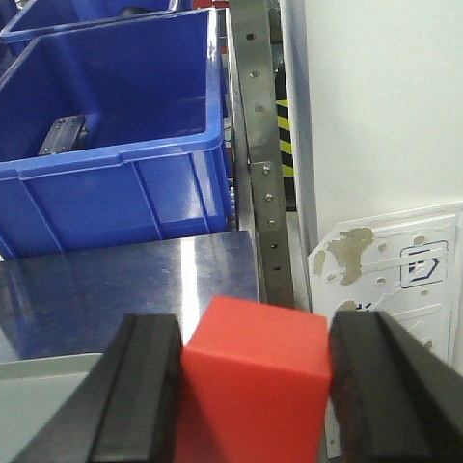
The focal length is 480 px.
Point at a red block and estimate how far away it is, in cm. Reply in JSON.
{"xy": [256, 361], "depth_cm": 9.2}
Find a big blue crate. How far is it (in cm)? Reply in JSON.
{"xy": [146, 180], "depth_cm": 60.7}
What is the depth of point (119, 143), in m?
0.905
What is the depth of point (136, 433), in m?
0.071
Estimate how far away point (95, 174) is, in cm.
59.3
